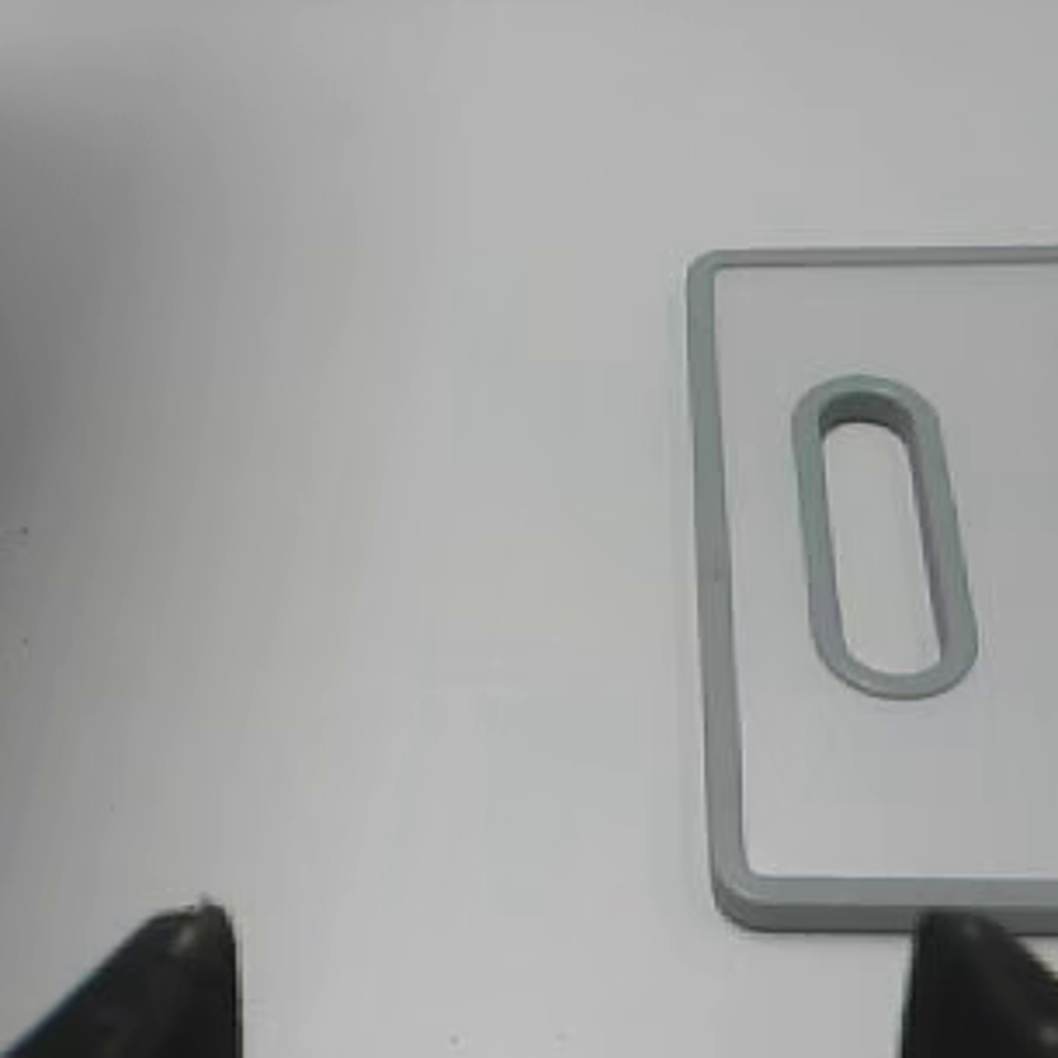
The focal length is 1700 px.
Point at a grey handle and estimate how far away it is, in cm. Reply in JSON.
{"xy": [886, 404], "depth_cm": 47.5}
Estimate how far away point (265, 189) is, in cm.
55.6
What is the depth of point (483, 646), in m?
0.431
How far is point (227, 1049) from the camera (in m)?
0.115
